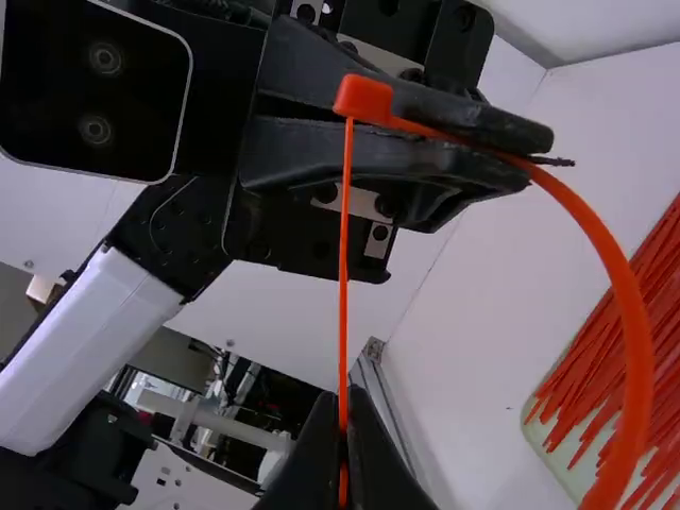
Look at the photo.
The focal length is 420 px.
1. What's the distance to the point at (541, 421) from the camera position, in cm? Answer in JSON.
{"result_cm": 45.7}
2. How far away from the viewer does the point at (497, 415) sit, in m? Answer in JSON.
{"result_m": 0.520}
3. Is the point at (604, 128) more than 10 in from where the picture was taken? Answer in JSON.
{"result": true}
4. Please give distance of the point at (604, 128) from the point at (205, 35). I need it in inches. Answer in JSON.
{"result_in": 23.9}
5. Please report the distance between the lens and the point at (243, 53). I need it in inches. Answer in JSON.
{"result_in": 5.3}
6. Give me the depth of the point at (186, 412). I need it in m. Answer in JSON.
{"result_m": 1.148}
